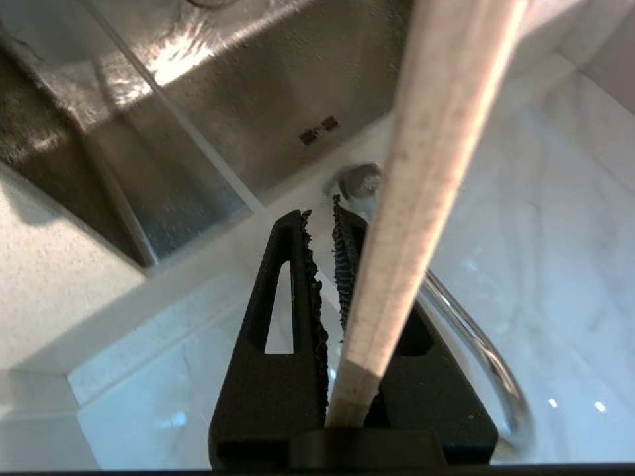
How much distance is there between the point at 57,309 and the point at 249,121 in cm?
28.9

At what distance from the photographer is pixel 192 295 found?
524 millimetres

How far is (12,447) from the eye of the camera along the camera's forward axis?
13.72 inches

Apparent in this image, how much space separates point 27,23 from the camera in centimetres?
34.9

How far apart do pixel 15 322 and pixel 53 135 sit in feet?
0.564

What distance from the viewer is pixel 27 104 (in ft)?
1.135

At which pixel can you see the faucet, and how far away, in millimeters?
[490,354], 492 millimeters

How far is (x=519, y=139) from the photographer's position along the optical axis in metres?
0.597

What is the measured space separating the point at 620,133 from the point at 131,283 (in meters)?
0.640

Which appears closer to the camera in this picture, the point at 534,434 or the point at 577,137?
the point at 534,434

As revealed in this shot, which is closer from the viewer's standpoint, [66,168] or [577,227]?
[66,168]

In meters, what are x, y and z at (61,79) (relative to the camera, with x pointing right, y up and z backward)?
(-0.262, 0.162, -0.411)

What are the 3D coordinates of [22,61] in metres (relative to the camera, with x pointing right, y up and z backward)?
(-0.275, 0.164, -0.371)

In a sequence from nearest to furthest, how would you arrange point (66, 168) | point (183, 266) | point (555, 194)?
point (66, 168), point (183, 266), point (555, 194)

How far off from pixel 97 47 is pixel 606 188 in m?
0.620

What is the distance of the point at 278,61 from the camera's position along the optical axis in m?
0.523

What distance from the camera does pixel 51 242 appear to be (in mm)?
289

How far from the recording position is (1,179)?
0.222 m
